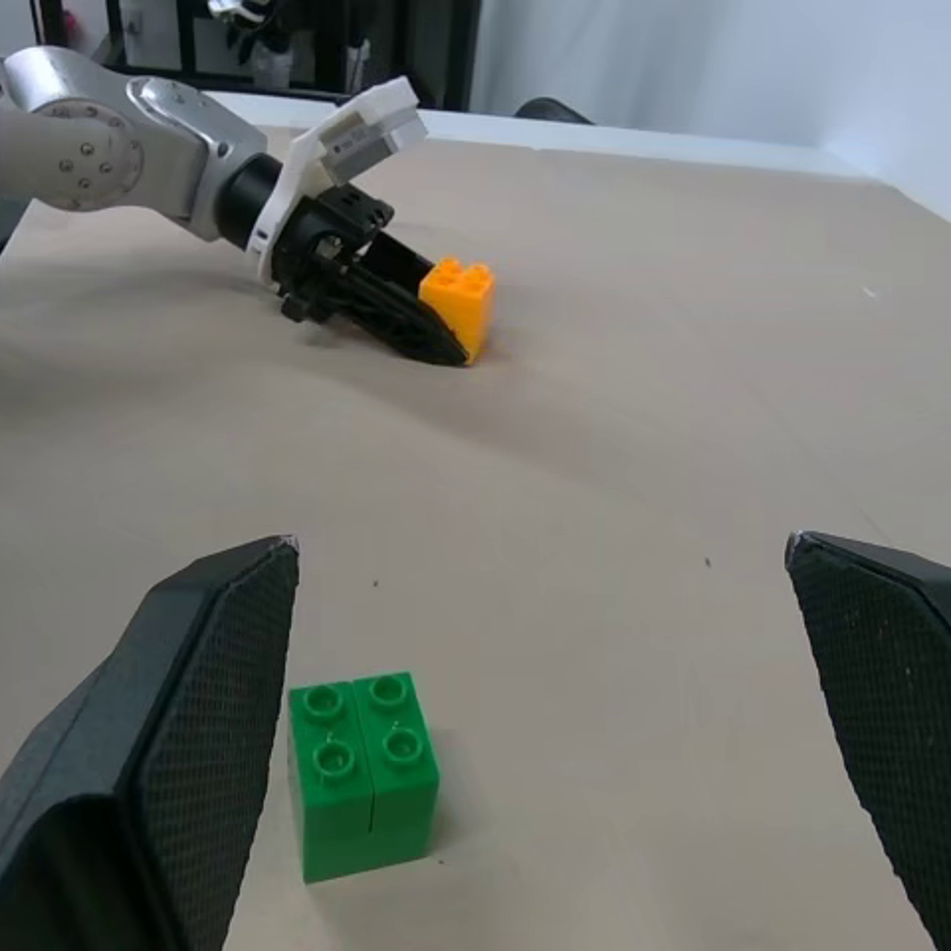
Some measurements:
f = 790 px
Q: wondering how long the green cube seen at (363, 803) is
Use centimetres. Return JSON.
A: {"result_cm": 4.3}
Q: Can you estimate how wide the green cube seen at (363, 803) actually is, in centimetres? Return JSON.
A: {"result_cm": 3.0}
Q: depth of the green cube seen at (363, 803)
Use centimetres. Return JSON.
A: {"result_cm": 16.7}
